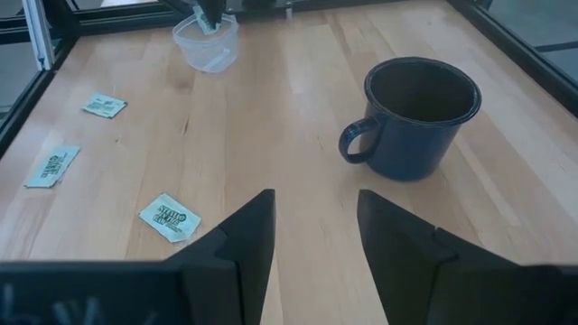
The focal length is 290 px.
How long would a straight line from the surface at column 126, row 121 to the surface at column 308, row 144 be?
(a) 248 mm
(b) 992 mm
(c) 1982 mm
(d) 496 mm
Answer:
a
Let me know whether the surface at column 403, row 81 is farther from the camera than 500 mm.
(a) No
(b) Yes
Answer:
a
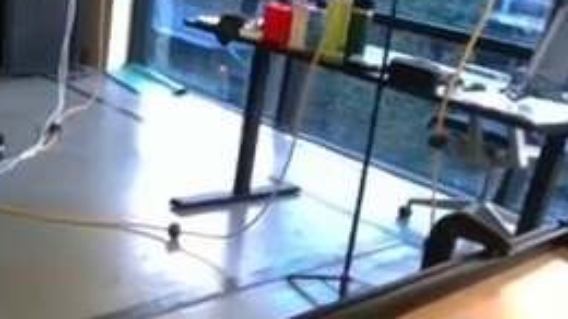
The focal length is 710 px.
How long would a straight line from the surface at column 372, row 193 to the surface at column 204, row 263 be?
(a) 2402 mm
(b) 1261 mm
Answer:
b
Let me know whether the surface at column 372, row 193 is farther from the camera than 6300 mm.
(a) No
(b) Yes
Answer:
a
